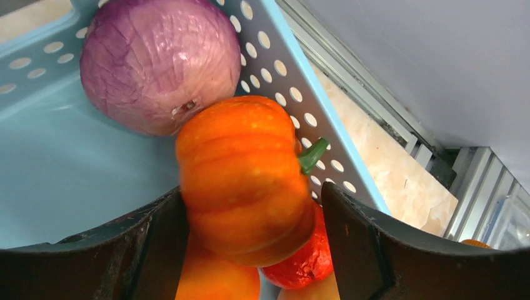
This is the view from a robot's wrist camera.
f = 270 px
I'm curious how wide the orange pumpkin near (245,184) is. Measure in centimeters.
Roughly 6.0cm
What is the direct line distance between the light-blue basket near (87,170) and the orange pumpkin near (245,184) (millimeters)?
Roughly 110mm
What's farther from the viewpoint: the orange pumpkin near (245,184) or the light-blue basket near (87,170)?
The light-blue basket
